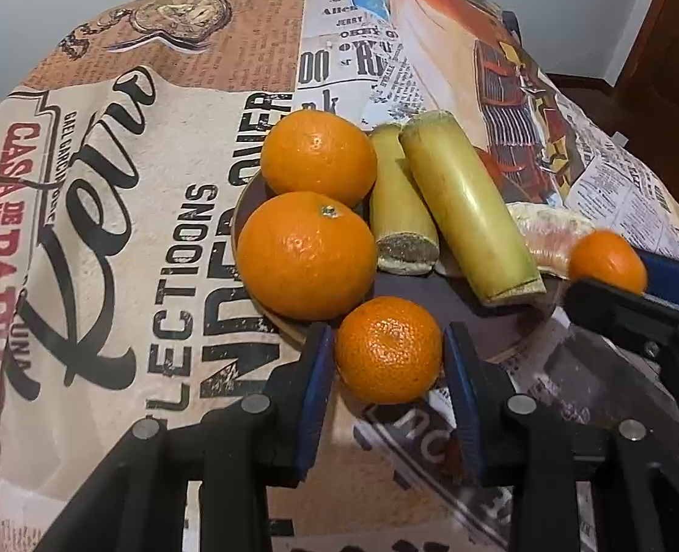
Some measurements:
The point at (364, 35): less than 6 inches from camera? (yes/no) no
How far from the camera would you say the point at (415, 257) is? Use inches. 8
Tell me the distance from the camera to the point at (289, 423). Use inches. 3
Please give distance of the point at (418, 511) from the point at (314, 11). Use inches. 19
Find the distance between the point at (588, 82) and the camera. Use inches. 61
